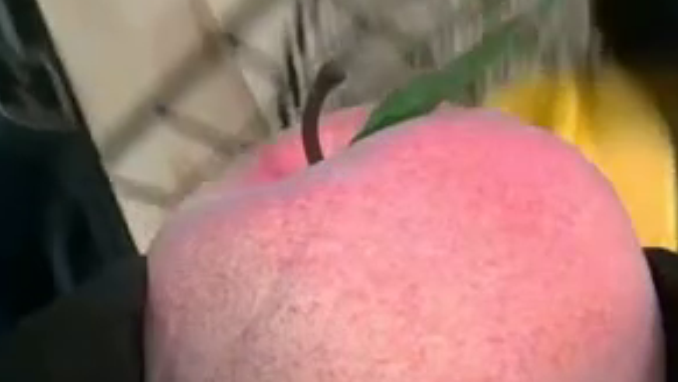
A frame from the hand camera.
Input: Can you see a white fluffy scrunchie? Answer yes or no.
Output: no
Input: The pink peach @ (401, 345) and pixel (157, 166): distance?
Output: around 12.2 inches
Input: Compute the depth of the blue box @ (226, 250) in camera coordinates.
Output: This photo doesn't show any blue box.
Input: What's the spatial distance between pixel (364, 73) and pixel (488, 359)?
Output: around 10.0 inches
